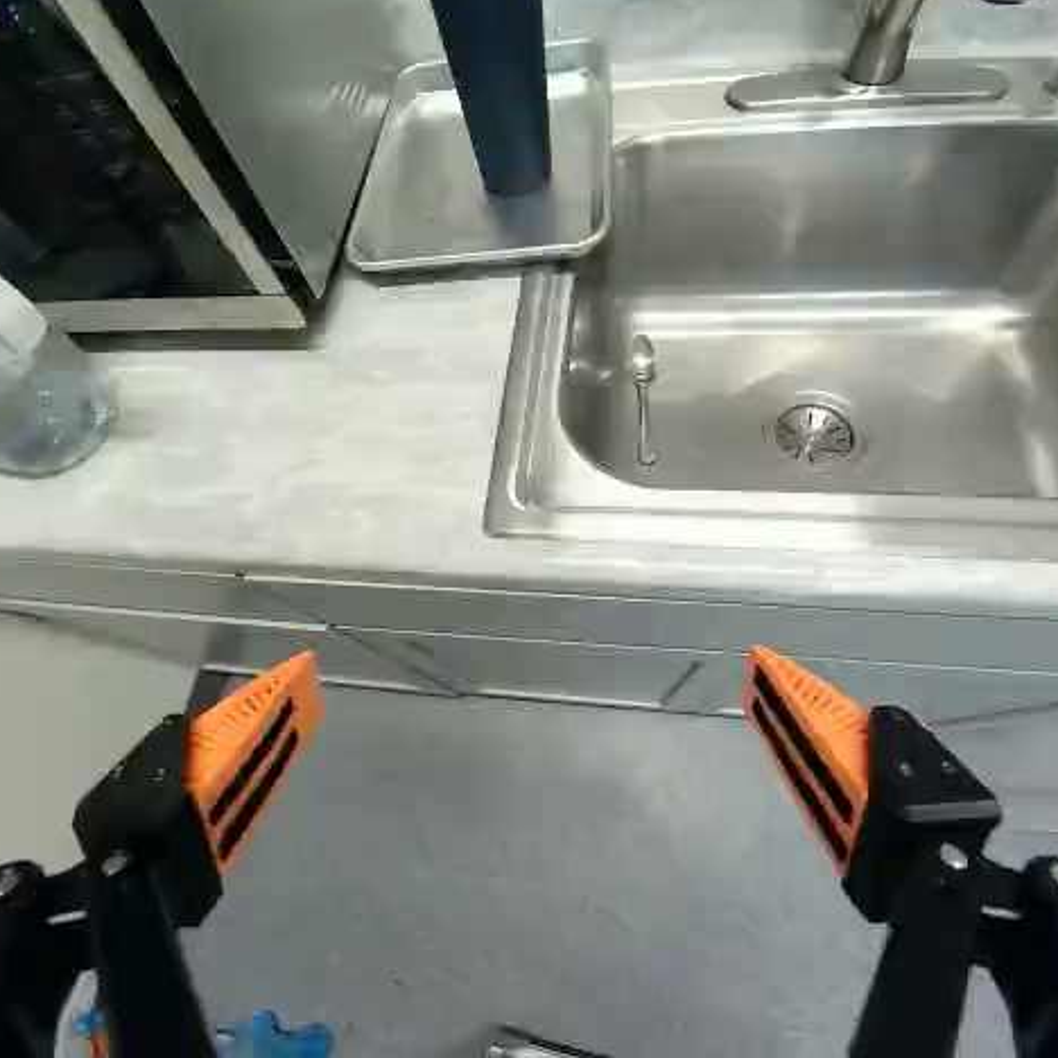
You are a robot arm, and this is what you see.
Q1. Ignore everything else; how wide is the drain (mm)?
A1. Roughly 89 millimeters

